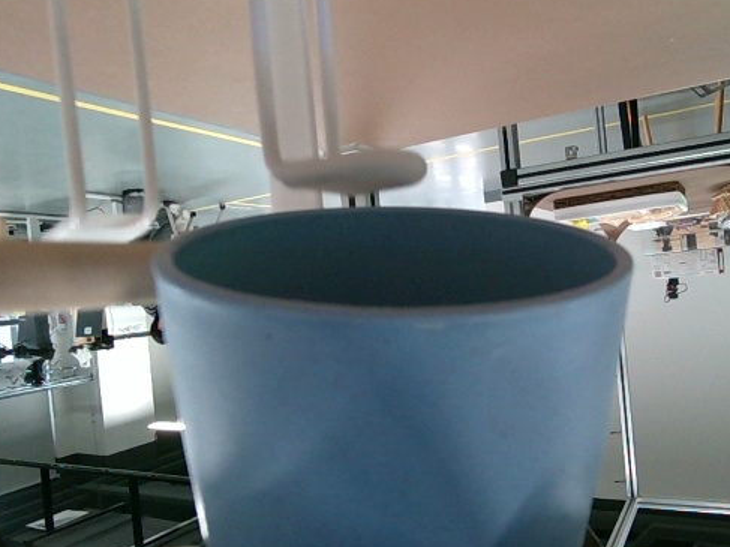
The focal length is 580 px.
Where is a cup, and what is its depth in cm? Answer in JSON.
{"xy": [393, 373], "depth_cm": 7.0}
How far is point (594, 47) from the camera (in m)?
0.470
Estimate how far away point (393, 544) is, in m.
0.079
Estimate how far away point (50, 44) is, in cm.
37.2
